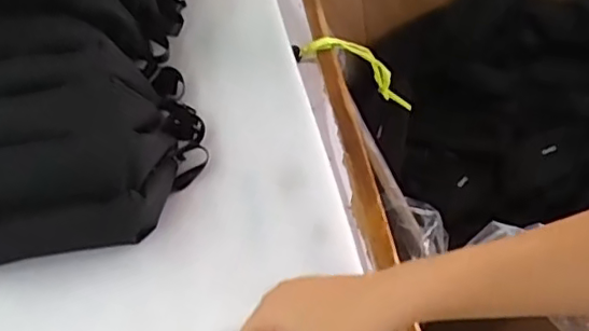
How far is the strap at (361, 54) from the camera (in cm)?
68.6
